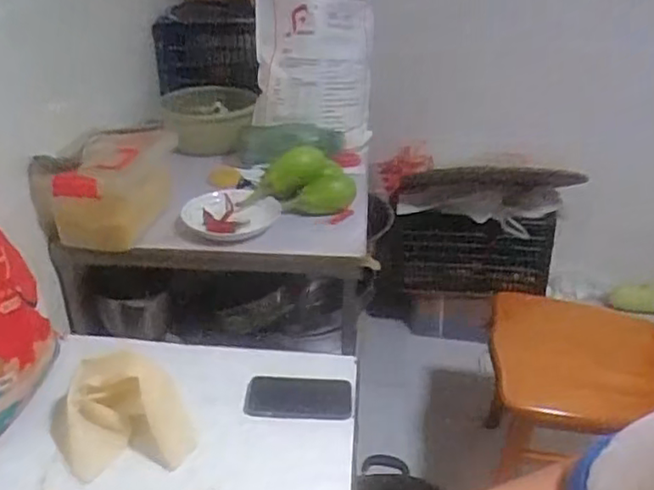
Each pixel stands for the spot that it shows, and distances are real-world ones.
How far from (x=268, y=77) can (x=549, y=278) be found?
3.883 ft

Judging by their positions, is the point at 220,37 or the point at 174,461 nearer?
the point at 174,461

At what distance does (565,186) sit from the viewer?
201.6cm

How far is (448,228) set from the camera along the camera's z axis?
79.93 inches

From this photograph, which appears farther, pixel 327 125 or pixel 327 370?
pixel 327 125

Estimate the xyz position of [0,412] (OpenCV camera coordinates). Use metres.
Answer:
(-0.433, 0.222, 0.853)

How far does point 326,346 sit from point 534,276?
927 mm

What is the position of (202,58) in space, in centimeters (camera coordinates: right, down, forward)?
(-39.1, -58.7, 204.1)

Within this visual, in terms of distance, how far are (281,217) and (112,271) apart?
0.362 meters

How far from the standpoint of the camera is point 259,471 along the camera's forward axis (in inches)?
33.31

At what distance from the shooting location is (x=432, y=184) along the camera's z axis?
6.408 ft

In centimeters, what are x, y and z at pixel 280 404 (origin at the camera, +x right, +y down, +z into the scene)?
(-6.8, 23.3, 95.3)

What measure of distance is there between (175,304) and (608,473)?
1.191m

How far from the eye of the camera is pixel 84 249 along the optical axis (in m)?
1.256

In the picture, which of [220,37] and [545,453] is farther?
[220,37]

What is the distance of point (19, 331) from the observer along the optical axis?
2.890 ft

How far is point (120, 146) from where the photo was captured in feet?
4.553

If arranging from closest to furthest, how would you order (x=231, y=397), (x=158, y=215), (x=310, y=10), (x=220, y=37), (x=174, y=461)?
(x=174, y=461), (x=231, y=397), (x=158, y=215), (x=310, y=10), (x=220, y=37)

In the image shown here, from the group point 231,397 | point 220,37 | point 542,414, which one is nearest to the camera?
point 231,397

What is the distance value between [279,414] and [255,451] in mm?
80

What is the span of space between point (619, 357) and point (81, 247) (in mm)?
1185

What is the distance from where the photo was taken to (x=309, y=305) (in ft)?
4.932

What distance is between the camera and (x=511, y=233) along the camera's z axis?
2.054 metres
